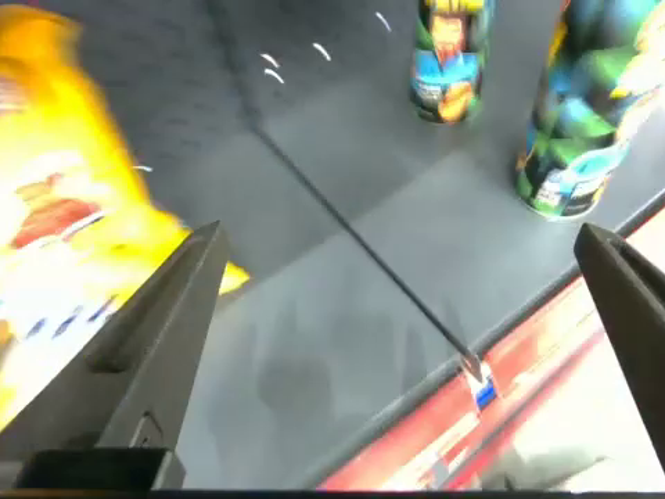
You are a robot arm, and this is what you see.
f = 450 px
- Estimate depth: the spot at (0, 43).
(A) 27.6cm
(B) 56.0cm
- A
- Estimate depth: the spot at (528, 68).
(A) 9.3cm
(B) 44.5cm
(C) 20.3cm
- B
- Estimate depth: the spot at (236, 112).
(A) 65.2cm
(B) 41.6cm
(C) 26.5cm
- B
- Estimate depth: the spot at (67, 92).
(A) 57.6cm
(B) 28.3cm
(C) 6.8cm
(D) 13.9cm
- B
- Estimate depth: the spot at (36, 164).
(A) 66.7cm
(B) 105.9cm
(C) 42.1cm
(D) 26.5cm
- D
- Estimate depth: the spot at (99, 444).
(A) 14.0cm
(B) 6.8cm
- B
